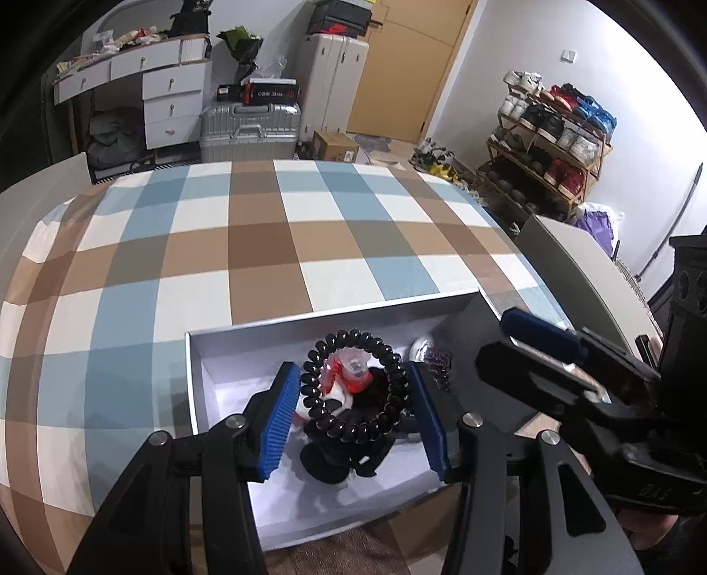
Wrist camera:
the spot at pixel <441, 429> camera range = 7.3 cm
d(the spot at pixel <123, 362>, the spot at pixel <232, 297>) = 10.3 cm
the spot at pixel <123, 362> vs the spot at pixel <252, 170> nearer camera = the spot at pixel <123, 362>
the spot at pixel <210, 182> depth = 29.2 cm
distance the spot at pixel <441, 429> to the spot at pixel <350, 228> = 24.9 cm
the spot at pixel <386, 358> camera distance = 12.6 cm
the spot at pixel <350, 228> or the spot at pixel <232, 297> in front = the spot at pixel <232, 297>
